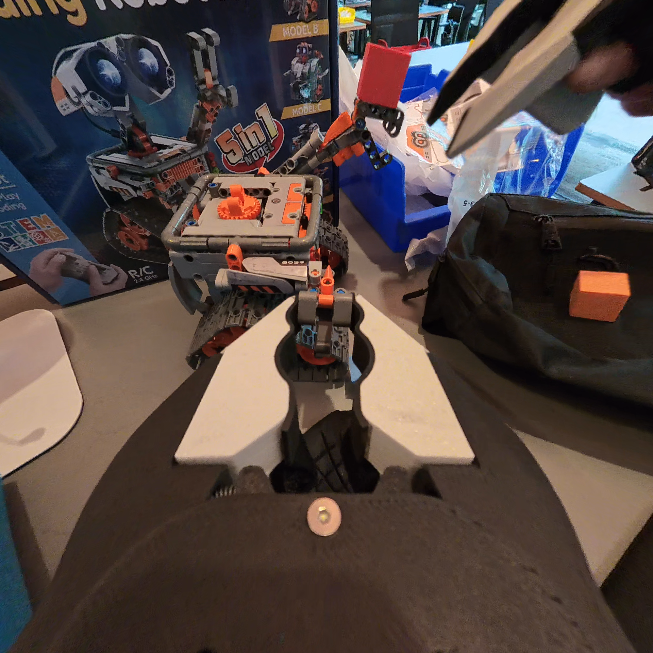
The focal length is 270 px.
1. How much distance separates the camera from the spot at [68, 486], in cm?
19
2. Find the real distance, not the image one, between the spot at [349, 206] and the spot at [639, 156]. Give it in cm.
166
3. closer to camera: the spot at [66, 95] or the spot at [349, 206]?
spot at [66, 95]
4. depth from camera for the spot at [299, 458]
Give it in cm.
17
